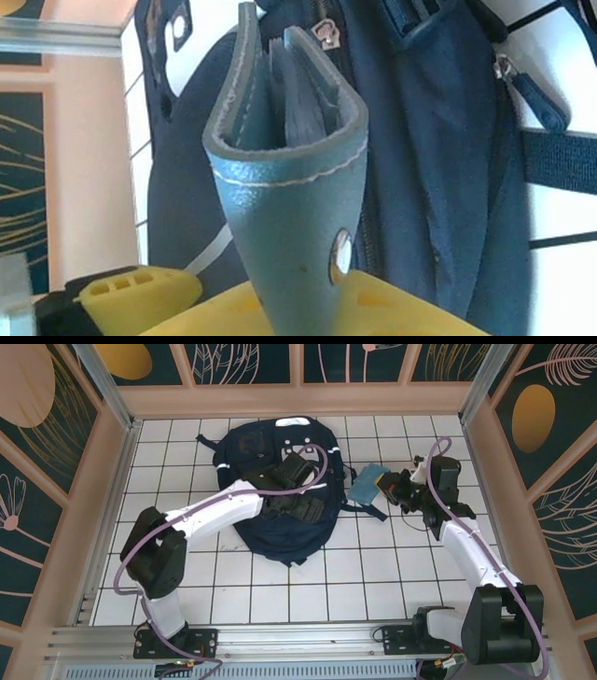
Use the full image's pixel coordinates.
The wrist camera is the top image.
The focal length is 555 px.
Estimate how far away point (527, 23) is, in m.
0.26
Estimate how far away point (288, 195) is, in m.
0.06
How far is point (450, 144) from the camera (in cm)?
23.7
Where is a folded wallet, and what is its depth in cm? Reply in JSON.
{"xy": [289, 181], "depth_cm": 5.8}
